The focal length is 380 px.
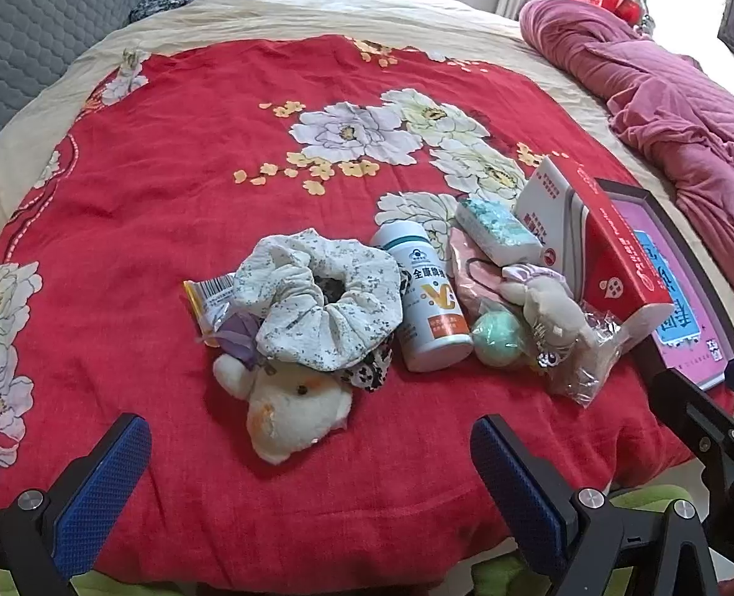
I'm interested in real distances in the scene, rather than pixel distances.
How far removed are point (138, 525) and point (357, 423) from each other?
0.148 meters

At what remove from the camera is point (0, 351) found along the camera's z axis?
0.193 m

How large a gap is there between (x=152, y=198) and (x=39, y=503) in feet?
1.094

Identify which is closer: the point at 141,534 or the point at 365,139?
the point at 141,534

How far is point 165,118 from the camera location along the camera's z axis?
0.414 meters

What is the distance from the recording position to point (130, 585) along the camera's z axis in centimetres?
15.6

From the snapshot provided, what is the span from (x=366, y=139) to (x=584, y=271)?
0.966 feet

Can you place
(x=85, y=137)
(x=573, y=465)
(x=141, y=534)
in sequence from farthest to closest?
(x=85, y=137), (x=573, y=465), (x=141, y=534)

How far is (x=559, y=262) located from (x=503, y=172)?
6.88 inches

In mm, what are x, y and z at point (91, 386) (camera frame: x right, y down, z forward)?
(-182, 59, 203)

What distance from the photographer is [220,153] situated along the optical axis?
1.225ft

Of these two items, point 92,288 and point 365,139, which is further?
point 365,139

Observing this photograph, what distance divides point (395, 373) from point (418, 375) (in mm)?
16

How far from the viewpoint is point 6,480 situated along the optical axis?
0.467 feet

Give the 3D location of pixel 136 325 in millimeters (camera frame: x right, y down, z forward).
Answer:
(-163, 19, 237)

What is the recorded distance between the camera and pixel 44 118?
0.410 meters

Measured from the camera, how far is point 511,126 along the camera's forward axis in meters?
0.539

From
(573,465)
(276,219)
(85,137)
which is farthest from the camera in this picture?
(85,137)

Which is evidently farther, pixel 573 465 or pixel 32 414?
pixel 573 465

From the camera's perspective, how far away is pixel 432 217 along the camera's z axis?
35.3 centimetres

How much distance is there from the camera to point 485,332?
0.250 metres

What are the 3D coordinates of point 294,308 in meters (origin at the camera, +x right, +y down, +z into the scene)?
(-0.036, 0.005, 0.189)

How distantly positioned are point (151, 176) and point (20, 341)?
0.214m
